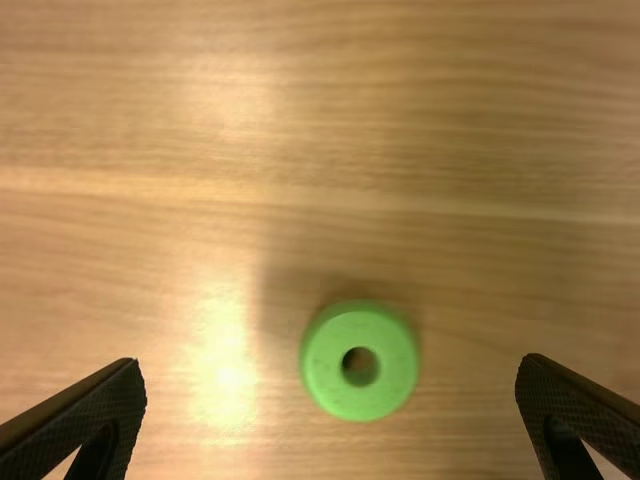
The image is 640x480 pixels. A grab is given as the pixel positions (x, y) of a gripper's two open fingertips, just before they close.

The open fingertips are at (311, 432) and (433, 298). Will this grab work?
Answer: Yes

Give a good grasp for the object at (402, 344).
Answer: [[279, 374], [433, 331]]

